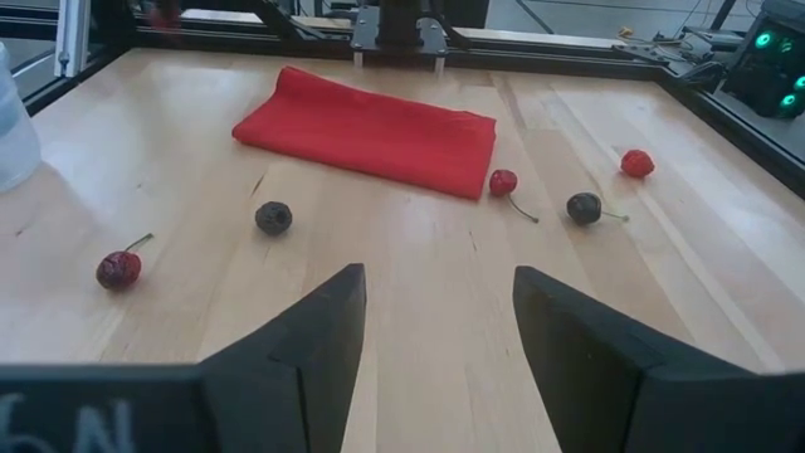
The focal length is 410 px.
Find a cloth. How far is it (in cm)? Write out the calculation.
Location: (376, 132)
Endpoints: (263, 104), (490, 161)
Size in pixels = √((490 - 263)² + (161 - 104)²) = 234 px
Physical size ≈ 22.6 cm
Distance = focal length · physical size / size in pixels = 410 · 22.6 / 234 = 39.6 cm
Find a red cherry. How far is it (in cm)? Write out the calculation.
Location: (120, 269)
Endpoints: (118, 252), (118, 291)
Size in pixels = 291 - 252 = 39 px
Physical size ≈ 2.3 cm
Distance = focal length · physical size / size in pixels = 410 · 2.3 / 39 = 24.2 cm
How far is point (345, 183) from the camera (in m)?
0.34
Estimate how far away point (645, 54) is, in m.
0.61
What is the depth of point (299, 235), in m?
0.29
